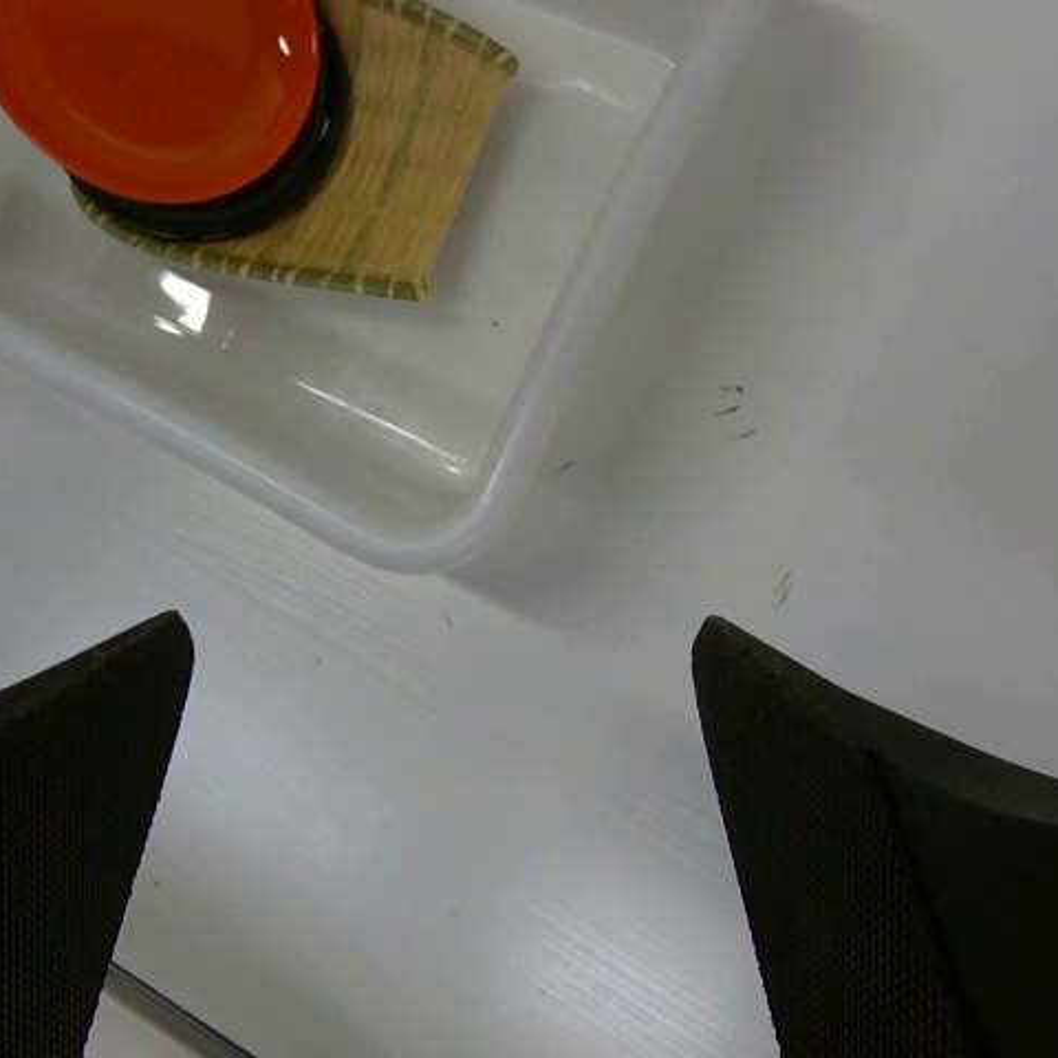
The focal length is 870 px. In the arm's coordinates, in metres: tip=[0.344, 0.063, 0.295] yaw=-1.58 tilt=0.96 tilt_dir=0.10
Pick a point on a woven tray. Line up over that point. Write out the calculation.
Woven tray: at (426, 76)
Going straight down, the gripper lands at: (556, 604)
Gap right in the image ≈ -0.058 m
Gap up in the image ≈ 0.253 m
Image right, in the arm's axes = (cos(yaw), sin(yaw)) = (cos(-1.58), sin(-1.58)) = (-0.009, -1.000)
Image up, in the arm's axes = (-sin(yaw), cos(yaw)) = (1.000, -0.009)
Move = gap right × image right + gap up × image up = -0.058 × (-0.009, -1.000) + 0.253 × (1.000, -0.009) = (0.254, 0.056) m
Goal = tip + move = (0.344, 0.063) + (0.254, 0.056) = (0.598, 0.119) m
Length of the move = √(0.254² + 0.056²) = 0.260 m
Lined up before moving (within 0.02 m)? 0.260 ≥ 0.02, so no
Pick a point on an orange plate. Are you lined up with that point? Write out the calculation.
Orange plate: at (162, 100)
Going straight down, the gripper lands at: (556, 604)
Gap right in the image ≈ -0.173 m
Gap up in the image ≈ 0.230 m
Image right, in the arm's axes = (cos(yaw), sin(yaw)) = (cos(-1.58), sin(-1.58)) = (-0.009, -1.000)
Image up, in the arm's axes = (-sin(yaw), cos(yaw)) = (1.000, -0.009)
Move = gap right × image right + gap up × image up = -0.173 × (-0.009, -1.000) + 0.230 × (1.000, -0.009) = (0.232, 0.171) m
Goal = tip + move = (0.344, 0.063) + (0.232, 0.171) = (0.576, 0.234) m
Length of the move = √(0.232² + 0.171²) = 0.288 m
Lined up (within 0.02 m)? 0.288 ≥ 0.02, so no
